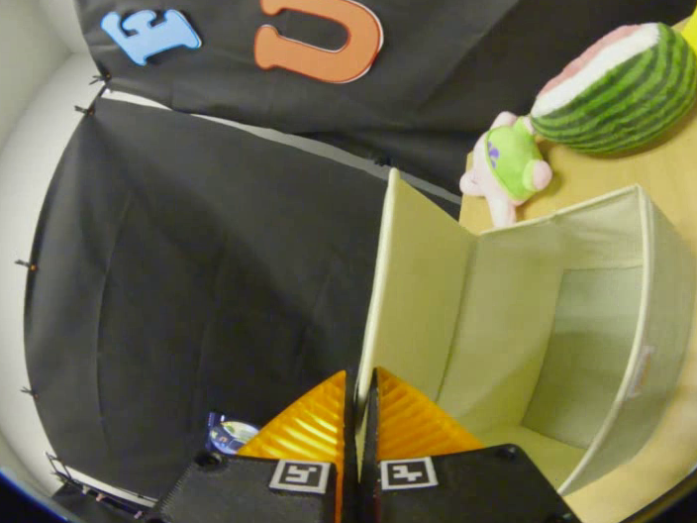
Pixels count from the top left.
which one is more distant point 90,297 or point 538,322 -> point 90,297
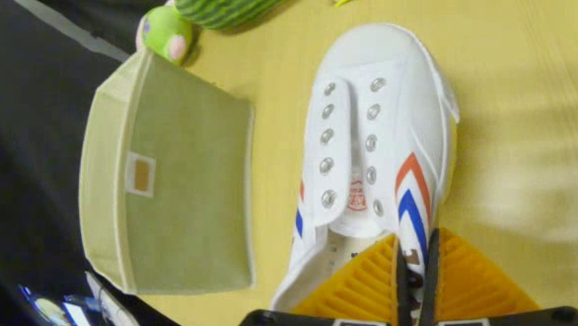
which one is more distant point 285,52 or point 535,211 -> point 285,52
